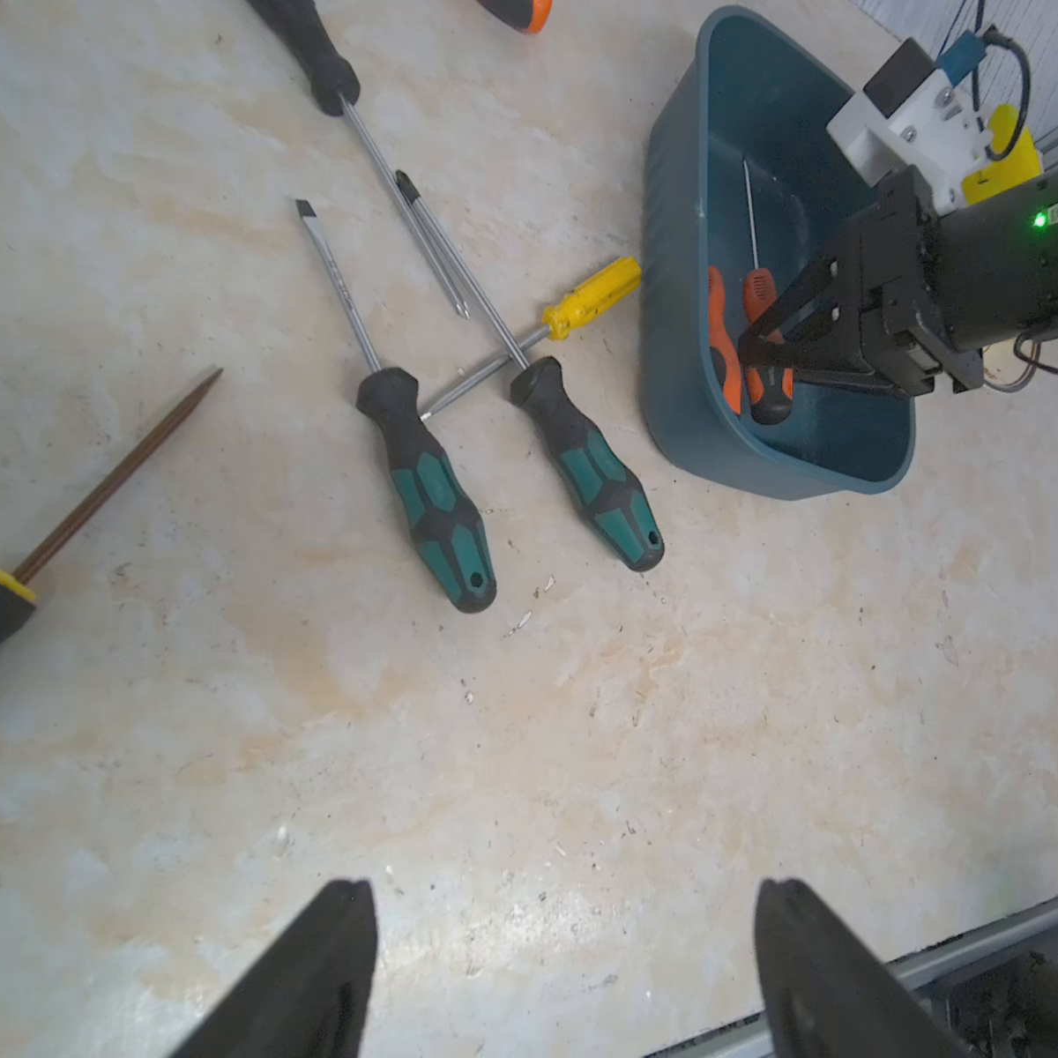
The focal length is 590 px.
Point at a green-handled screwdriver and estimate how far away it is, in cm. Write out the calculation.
Position in the image: (607, 490)
Opposite edges: (396, 181), (656, 565)
Size in pixels = √((656 − 396)² + (565 − 181)²) = 464 px
True size ≈ 20.8 cm
Distance from the camera = focal length × true size / size in pixels = 590 × 20.8 / 464 = 26.4 cm
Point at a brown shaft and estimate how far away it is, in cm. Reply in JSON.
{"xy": [154, 438], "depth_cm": 21.5}
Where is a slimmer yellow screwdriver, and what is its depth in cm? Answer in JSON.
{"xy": [613, 280], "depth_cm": 31.7}
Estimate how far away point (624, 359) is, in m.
0.334
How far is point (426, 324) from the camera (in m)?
0.279
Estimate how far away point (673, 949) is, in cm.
29.3
